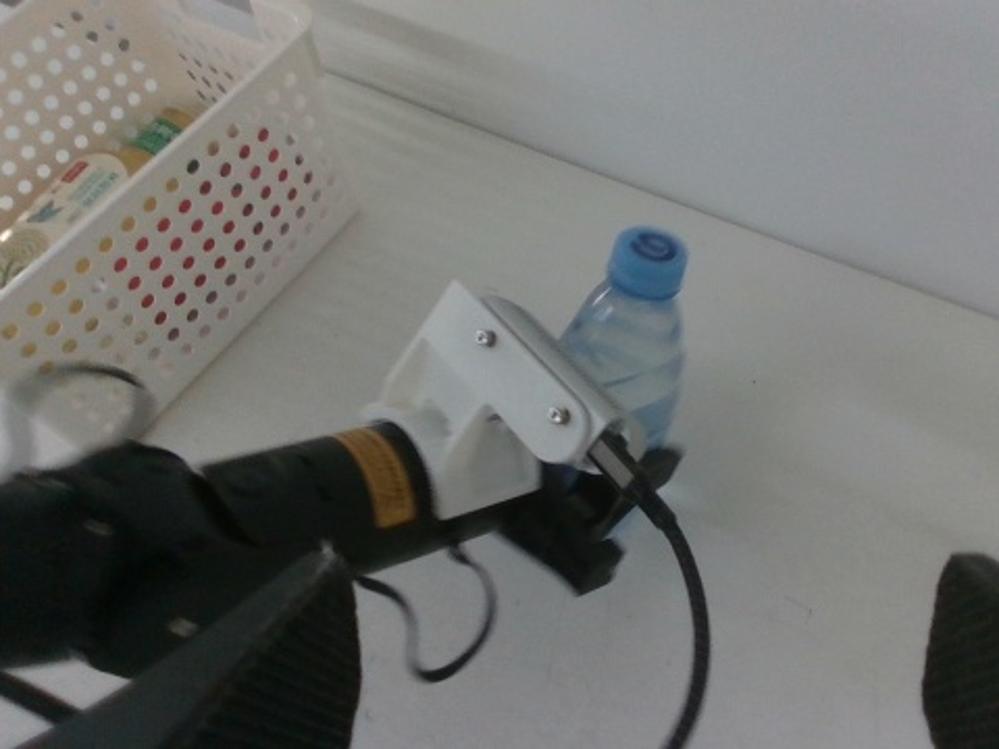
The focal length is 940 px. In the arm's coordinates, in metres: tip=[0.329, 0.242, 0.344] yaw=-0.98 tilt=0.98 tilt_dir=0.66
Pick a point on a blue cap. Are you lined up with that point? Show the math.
Blue cap: at (648, 261)
Where the gripper would land, going straight down: below the picture
Error right in the picture ≈ -0.001 m
Error up in the picture ≈ 0.202 m
Picture right, in the arm's axes = (cos(yaw), sin(yaw)) = (cos(-0.98), sin(-0.98)) = (0.557, -0.830)
Picture up, in the arm's axes = (-sin(yaw), cos(yaw)) = (0.830, 0.557)
Move = error right · picture right + error up · picture up = -0.001 · (0.557, -0.830) + 0.202 · (0.830, 0.557) = (0.167, 0.113) m
Target = tip + move = (0.329, 0.242) + (0.167, 0.113) = (0.496, 0.355) m
Length of the move = √(0.167² + 0.113²) = 0.202 m
Lined up (within 0.02 m)? 0.202 ≥ 0.02, so no
